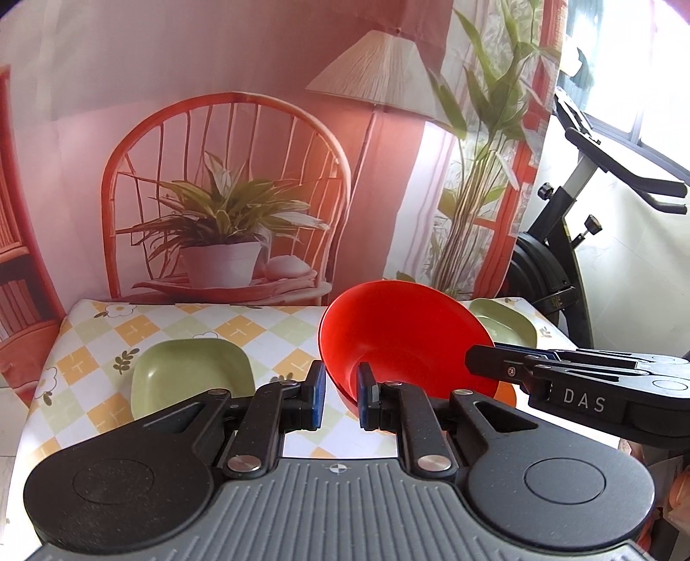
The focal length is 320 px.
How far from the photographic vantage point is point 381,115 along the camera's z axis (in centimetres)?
48.7

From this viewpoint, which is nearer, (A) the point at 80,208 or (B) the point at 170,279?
(A) the point at 80,208

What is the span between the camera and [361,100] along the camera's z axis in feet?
1.510

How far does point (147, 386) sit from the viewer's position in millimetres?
324

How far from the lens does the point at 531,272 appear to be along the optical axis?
2.652ft

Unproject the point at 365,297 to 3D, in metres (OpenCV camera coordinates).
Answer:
(0.017, 0.004, 0.195)

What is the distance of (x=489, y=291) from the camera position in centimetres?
83.0

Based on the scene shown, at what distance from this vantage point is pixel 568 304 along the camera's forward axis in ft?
2.410

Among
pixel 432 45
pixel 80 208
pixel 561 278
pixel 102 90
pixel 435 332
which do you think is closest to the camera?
pixel 435 332

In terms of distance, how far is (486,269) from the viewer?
0.782m

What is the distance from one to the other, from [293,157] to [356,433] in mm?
415

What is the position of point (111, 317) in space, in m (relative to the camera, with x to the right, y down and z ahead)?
(-0.352, 0.042, 0.413)

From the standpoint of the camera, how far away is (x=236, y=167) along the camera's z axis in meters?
0.468

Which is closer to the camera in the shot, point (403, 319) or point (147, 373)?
point (403, 319)

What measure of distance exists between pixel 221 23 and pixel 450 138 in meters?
0.456

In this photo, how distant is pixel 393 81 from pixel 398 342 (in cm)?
45.8

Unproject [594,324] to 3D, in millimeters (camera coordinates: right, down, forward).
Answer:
(902, 120, 869)

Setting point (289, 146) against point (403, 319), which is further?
point (289, 146)

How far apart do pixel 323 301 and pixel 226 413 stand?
0.583 meters

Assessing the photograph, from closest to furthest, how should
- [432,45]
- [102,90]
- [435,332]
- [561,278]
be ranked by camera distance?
1. [435,332]
2. [102,90]
3. [432,45]
4. [561,278]

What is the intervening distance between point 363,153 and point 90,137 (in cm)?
45.9

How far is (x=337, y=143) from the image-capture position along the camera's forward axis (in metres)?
0.497

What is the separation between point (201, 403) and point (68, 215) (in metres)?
0.492
